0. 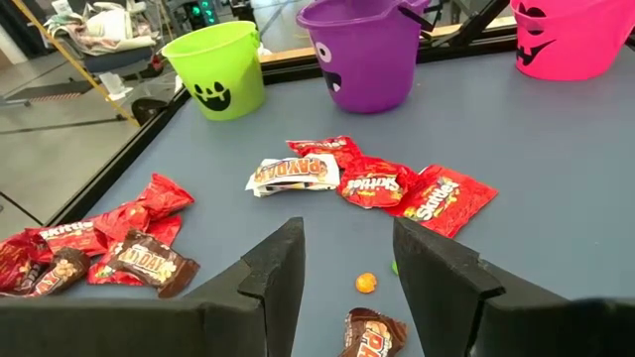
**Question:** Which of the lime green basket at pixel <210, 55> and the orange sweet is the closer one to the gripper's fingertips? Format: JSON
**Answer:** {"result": "orange sweet"}

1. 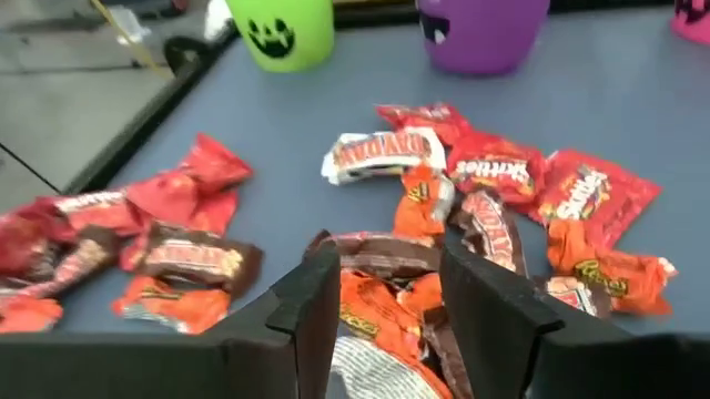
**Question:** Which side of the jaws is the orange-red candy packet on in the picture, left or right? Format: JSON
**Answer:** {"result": "right"}

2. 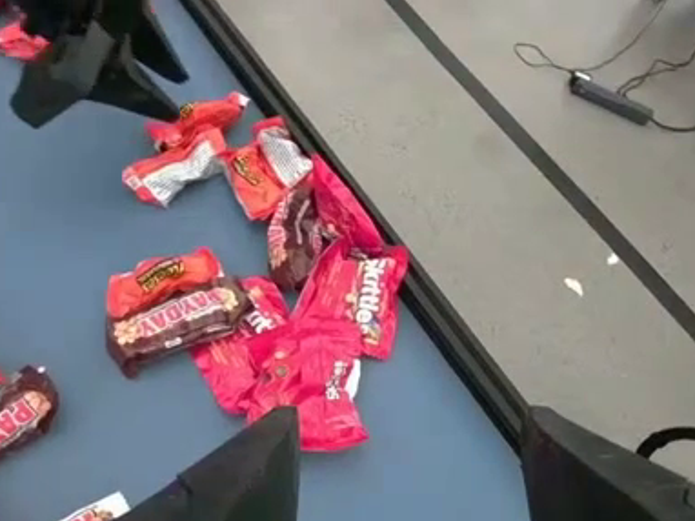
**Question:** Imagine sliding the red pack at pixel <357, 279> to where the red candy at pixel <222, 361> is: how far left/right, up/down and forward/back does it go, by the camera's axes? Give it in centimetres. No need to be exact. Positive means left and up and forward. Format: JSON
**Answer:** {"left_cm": 9, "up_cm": -5, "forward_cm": -3}

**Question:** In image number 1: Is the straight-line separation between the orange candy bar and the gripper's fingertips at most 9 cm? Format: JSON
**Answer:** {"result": false}

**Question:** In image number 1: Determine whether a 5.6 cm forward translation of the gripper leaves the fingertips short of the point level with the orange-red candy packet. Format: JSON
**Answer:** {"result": true}

